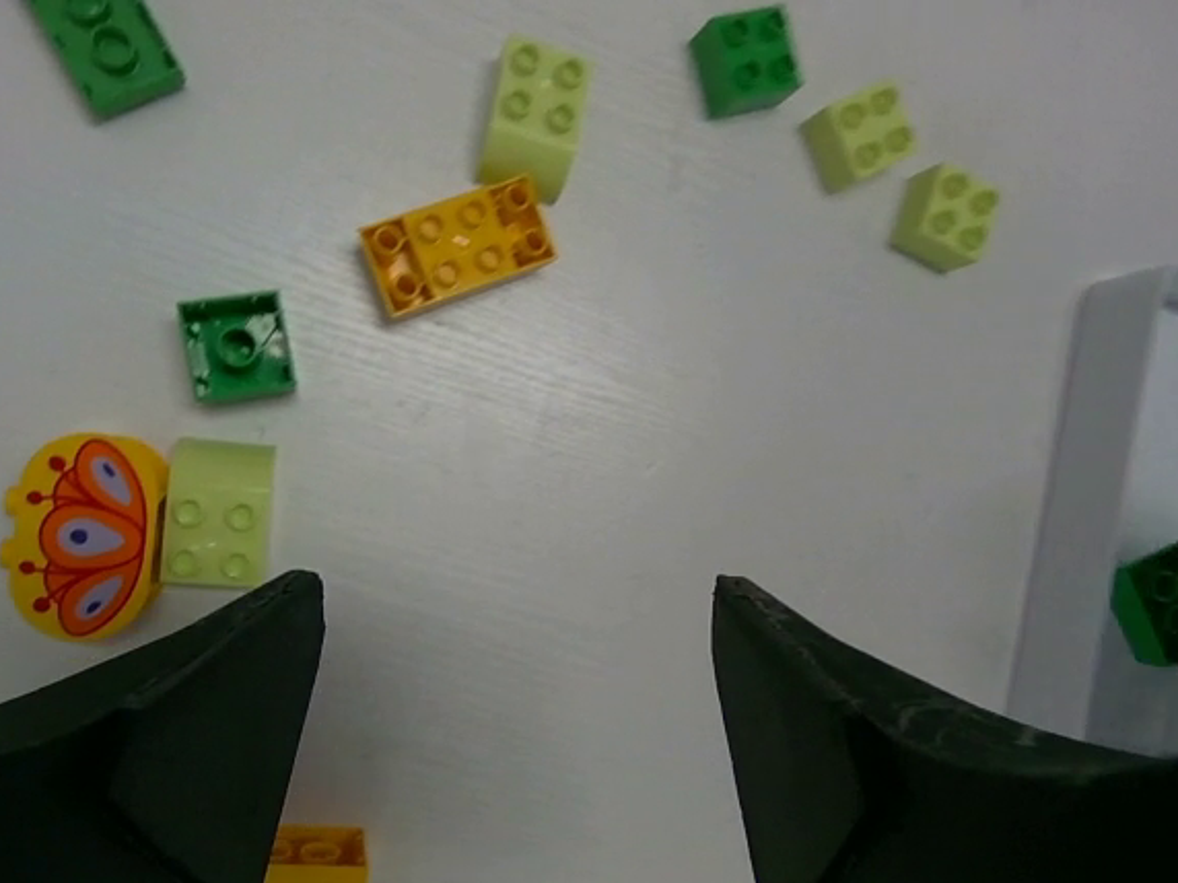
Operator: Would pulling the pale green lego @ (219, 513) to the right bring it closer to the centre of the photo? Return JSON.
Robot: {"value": "yes"}
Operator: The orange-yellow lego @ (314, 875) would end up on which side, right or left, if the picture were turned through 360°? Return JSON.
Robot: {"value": "left"}
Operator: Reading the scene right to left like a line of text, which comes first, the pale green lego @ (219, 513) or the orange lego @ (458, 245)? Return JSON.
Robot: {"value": "the orange lego"}
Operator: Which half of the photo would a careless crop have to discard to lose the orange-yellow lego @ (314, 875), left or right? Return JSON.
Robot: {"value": "left"}
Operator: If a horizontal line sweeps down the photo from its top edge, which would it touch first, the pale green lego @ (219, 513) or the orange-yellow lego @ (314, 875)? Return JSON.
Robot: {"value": "the pale green lego"}
